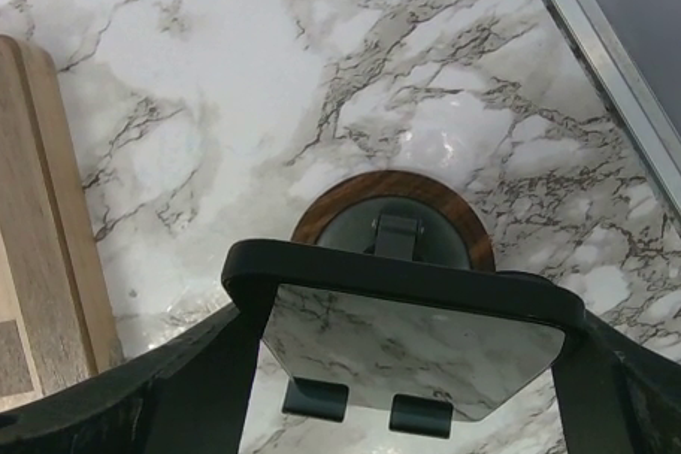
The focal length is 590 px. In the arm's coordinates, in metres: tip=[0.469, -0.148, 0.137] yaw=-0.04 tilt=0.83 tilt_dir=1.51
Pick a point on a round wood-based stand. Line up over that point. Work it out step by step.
Round wood-based stand: pixel (421, 212)
Where the gripper would land: (404, 312)
Gap right in the image ~ 0.006 m
Gap up in the image ~ 0.024 m
Image right, in the arm's axes = (cos(yaw), sin(yaw)) = (cos(-0.04), sin(-0.04)) = (0.999, -0.040)
Image up, in the arm's axes = (-sin(yaw), cos(yaw)) = (0.040, 0.999)
Move = gap right * image right + gap up * image up = 0.006 * (0.999, -0.040) + 0.024 * (0.040, 0.999) = (0.007, 0.024) m
Goal = tip + move = (0.469, -0.148) + (0.007, 0.024) = (0.476, -0.124) m
Length of the move = sqrt(0.007**2 + 0.024**2) = 0.025 m
Already lined up (within 0.02 m)? 0.025 >= 0.02, so no
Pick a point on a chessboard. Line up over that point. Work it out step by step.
Chessboard: pixel (30, 324)
Where the gripper would land: (404, 312)
Gap right in the image ~ -0.156 m
Gap up in the image ~ -0.020 m
Image right, in the arm's axes = (cos(yaw), sin(yaw)) = (cos(-0.04), sin(-0.04)) = (0.999, -0.040)
Image up, in the arm's axes = (-sin(yaw), cos(yaw)) = (0.040, 0.999)
Move = gap right * image right + gap up * image up = -0.156 * (0.999, -0.040) + (-0.020) * (0.040, 0.999) = (-0.157, -0.014) m
Goal = tip + move = (0.469, -0.148) + (-0.157, -0.014) = (0.312, -0.162) m
Length of the move = sqrt((-0.157)**2 + (-0.014)**2) = 0.158 m
Already lined up (within 0.02 m)? 0.158 >= 0.02, so no
